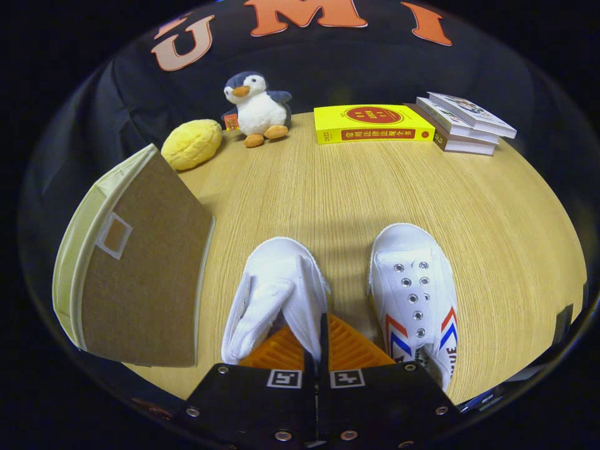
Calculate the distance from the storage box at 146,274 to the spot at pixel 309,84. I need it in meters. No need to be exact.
0.69 meters
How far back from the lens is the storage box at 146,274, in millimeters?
Maybe 153 millimeters.
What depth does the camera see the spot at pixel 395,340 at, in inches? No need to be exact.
5 inches from the camera.
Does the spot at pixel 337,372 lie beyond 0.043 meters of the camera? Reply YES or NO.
YES
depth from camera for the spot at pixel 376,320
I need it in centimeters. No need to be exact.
Its depth is about 18 centimeters.
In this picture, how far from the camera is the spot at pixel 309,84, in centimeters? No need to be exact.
51 centimeters, roughly.
